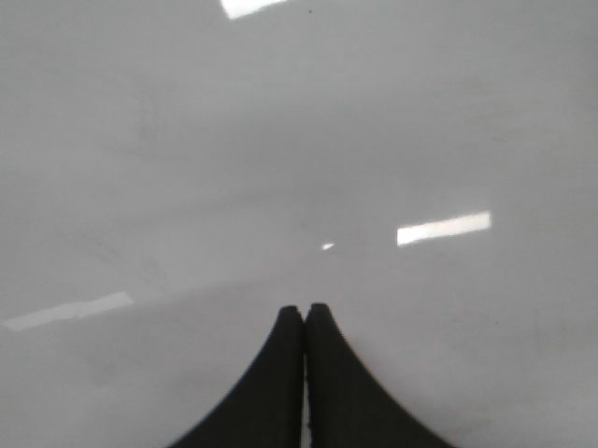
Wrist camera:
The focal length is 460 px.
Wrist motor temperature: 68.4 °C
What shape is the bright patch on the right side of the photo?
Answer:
A slanted, narrow rectangle
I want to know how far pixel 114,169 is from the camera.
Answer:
18.1 centimetres
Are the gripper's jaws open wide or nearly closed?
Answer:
The jaws are nearly closed, with only a thin line between them.
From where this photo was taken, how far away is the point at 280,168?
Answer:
17.2 centimetres
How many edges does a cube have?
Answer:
Twelve edges
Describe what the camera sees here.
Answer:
A pale grey, glossy surface fills almost the whole view, with a few bright patches that look like reflected lights. The dark tips of a gripper come up from the bottom edge, with a small orange-tinted spot beside them. No other distinct objects stand out.
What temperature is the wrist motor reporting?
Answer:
The wrist motor is reporting 68.4 °C.
